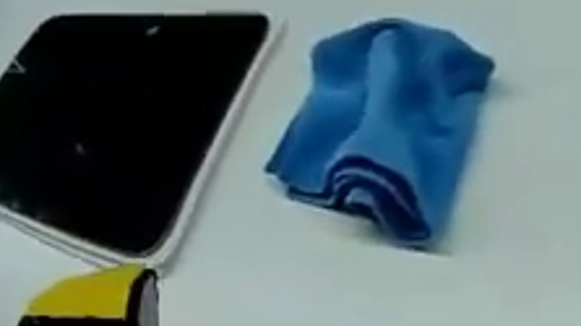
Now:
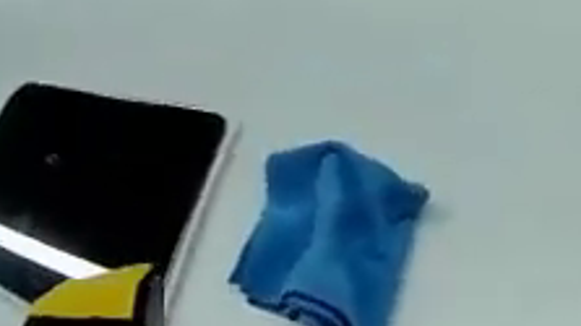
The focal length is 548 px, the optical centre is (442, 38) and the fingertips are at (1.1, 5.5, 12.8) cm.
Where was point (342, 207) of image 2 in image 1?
[399, 78]
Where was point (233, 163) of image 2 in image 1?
[274, 58]
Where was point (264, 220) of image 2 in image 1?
[308, 103]
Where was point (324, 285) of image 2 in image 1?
[382, 148]
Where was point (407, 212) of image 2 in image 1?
[472, 83]
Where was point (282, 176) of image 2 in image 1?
[330, 60]
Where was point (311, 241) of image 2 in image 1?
[363, 118]
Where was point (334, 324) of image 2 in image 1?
[393, 199]
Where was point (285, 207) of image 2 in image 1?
[332, 88]
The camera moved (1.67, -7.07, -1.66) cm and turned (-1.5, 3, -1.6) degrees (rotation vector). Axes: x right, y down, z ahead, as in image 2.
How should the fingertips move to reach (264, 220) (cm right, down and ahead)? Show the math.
In image 1: (308, 103)
Lens distortion: too large to triangulate
Depth ≈ 25.6 cm
Right of the camera ≈ -9.0 cm
Down from the camera ≈ 9.2 cm
From the fingertips = (right, down, depth) - fingertips = (-9.0, 9.2, 25.6) - (1.1, 5.5, 12.8) = (-10.1, 3.7, 12.8) cm
Between the fingers? no
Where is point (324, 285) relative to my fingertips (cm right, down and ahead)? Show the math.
In image 1: (382, 148)
Lens distortion: too large to triangulate
Depth ≈ 21.3 cm
Right of the camera ≈ -5.0 cm
Down from the camera ≈ 10.5 cm
From the fingertips = (right, down, depth) - fingertips = (-5.0, 10.5, 21.3) - (1.1, 5.5, 12.8) = (-6.1, 5.0, 8.5) cm
Between the fingers? no
